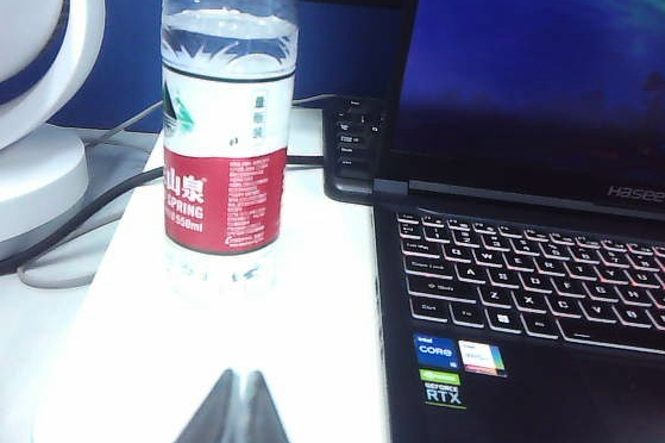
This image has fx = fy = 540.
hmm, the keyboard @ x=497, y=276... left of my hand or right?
Right.

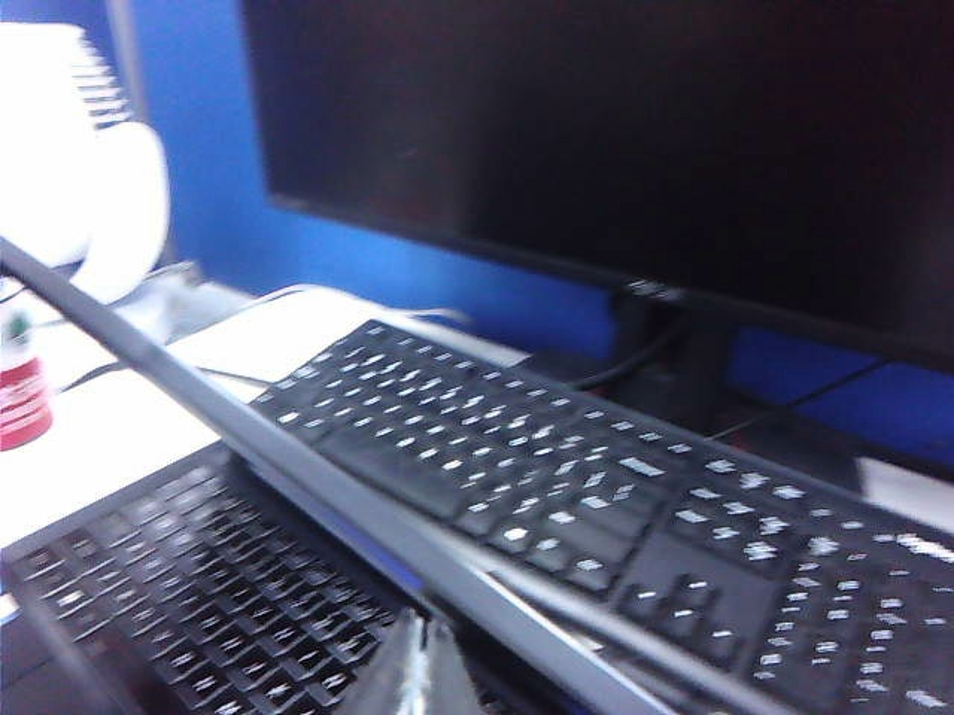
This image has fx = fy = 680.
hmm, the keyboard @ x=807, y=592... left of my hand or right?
Right.

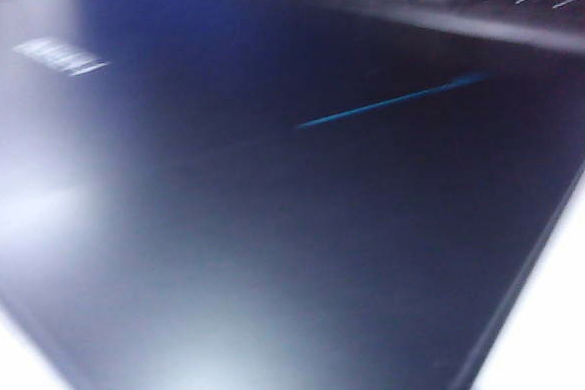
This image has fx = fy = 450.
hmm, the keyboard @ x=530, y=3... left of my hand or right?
Right.

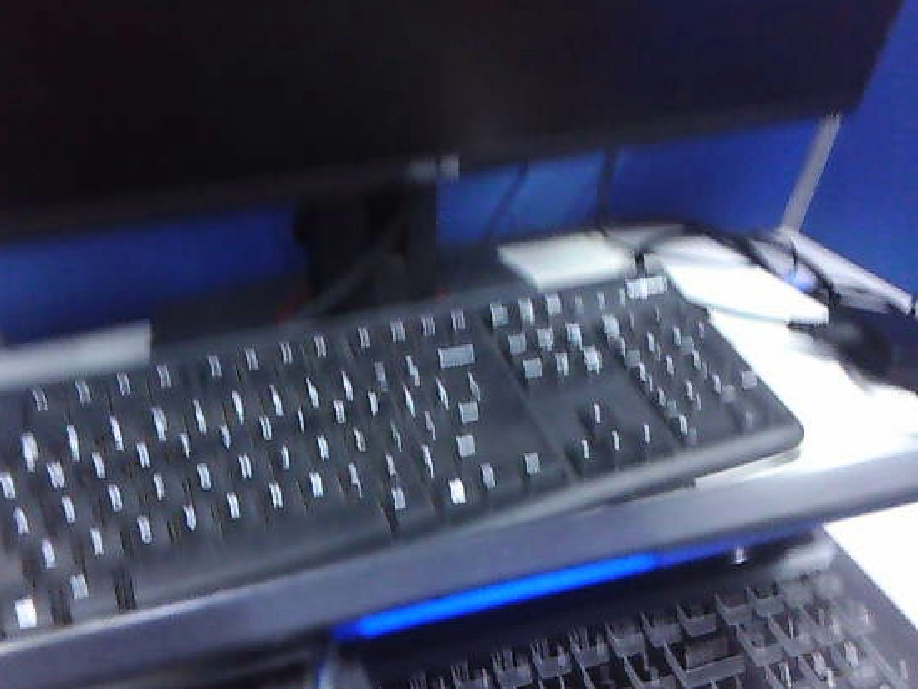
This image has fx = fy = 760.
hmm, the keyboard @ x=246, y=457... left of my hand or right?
Left.

